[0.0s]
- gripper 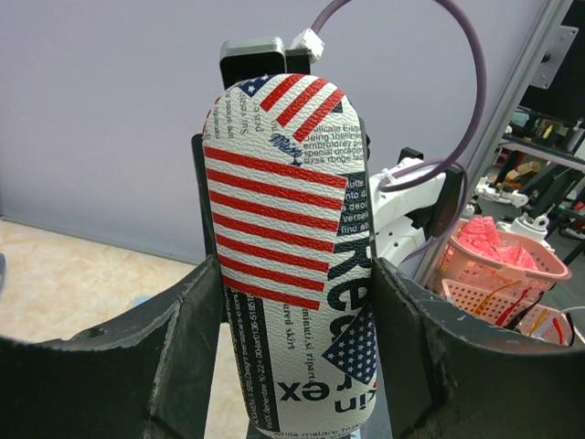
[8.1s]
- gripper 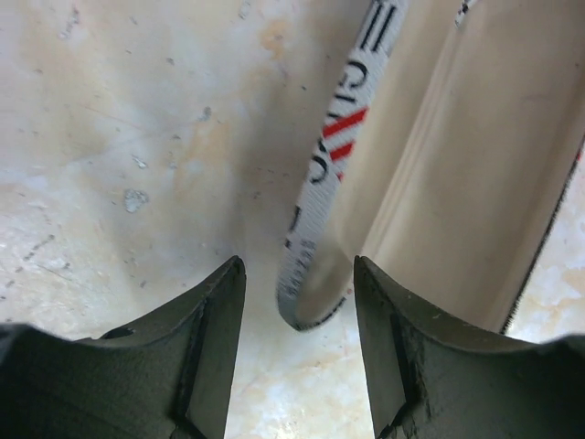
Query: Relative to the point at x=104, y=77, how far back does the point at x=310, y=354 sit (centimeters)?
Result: 4.0
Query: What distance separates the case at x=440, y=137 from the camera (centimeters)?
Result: 17.1
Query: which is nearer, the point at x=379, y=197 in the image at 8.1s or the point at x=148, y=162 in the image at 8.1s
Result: point at x=148, y=162 in the image at 8.1s
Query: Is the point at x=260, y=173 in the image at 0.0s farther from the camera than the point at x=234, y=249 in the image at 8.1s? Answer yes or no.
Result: no
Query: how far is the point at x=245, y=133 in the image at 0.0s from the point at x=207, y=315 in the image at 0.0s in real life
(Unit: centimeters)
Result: 6.2
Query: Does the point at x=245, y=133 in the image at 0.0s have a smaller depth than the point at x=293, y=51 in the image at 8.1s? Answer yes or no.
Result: yes
